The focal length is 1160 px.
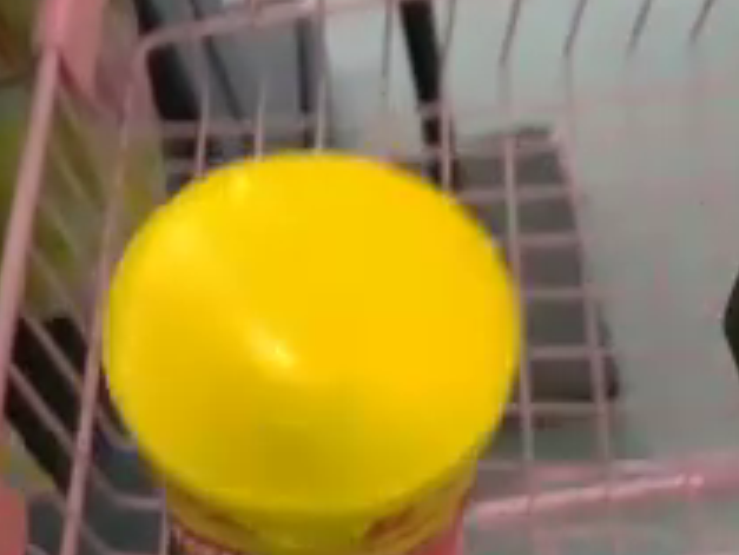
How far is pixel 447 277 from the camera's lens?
20.6 centimetres

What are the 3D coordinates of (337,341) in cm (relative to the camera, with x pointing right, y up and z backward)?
(-0.6, -1.1, -19.6)

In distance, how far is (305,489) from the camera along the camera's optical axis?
0.612ft

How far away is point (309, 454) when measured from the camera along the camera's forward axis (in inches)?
7.40

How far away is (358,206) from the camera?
0.693 ft

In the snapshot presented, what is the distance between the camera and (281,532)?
0.20 metres

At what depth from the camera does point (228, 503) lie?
188 millimetres

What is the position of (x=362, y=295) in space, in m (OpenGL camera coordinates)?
(-0.002, -0.003, -0.201)

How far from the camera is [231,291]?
0.20 metres

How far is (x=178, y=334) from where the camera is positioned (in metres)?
0.20

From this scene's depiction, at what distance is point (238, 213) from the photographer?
209 mm

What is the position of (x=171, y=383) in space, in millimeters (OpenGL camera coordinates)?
(-33, -18, -193)
